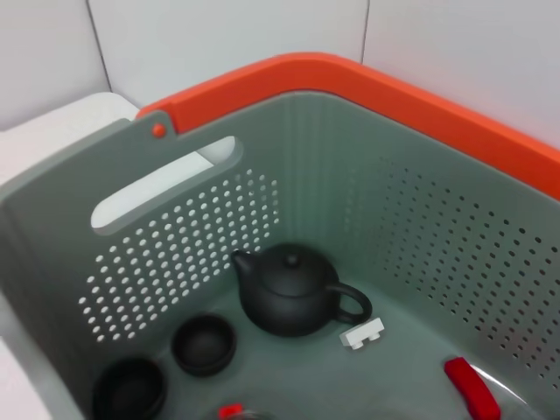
**Question:** Can you tell if the black teapot at (x=292, y=292) is more than 90 centimeters away from the camera? (Y/N)
**Answer:** N

**Question:** What's the camera's distance to the spot at pixel (x=89, y=87)?
**Answer:** 66 centimeters

**Question:** If I'm looking through this camera, how far away is the spot at pixel (x=301, y=389)?
**Answer:** 40 centimeters

**Question:** What distance is the spot at pixel (x=521, y=252) from the camera at?
**Answer:** 33 centimeters

**Question:** Calculate the distance from the black teapot at (x=292, y=292) to the spot at pixel (x=5, y=333).
**Answer:** 22 centimeters

**Question:** What is the true 3D distance from the spot at pixel (x=521, y=252) to the spot at pixel (x=301, y=389)?
**Answer:** 19 centimeters

